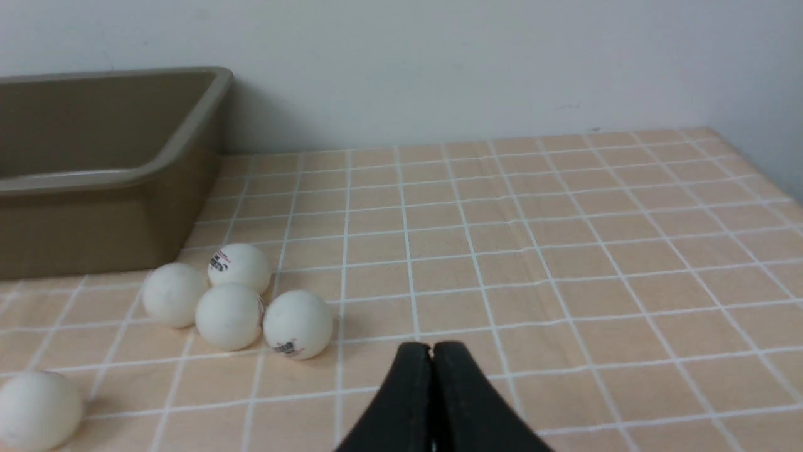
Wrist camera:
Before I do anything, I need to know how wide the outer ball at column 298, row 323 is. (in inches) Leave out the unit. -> 1.6
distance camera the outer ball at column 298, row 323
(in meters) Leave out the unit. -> 0.319
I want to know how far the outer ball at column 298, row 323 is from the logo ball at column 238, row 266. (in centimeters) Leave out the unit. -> 7.4
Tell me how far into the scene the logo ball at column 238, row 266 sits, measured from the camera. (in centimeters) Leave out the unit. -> 36.7
